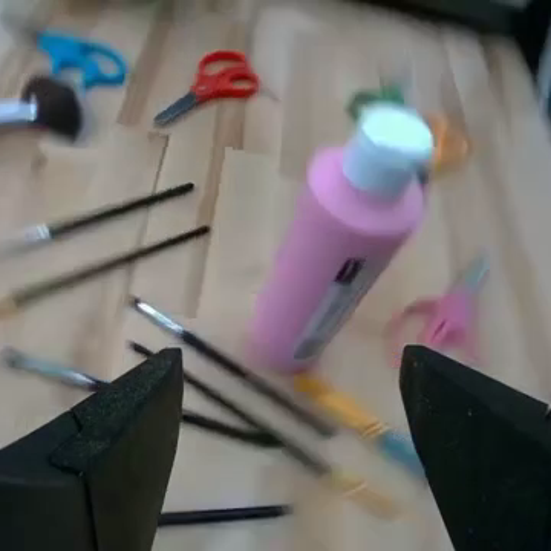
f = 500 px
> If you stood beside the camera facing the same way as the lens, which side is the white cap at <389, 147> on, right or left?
right
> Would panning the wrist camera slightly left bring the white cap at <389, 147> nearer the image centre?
no
